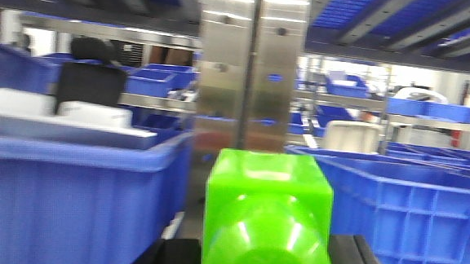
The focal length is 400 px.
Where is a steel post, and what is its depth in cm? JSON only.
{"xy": [254, 62], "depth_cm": 41.1}
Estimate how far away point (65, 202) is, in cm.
35.6
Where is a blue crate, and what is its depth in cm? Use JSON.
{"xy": [424, 217], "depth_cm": 40.7}
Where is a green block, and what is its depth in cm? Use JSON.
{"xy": [268, 208], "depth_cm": 8.7}
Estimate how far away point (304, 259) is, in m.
0.08
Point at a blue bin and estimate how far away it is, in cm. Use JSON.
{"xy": [90, 208], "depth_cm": 35.9}
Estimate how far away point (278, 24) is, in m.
0.40
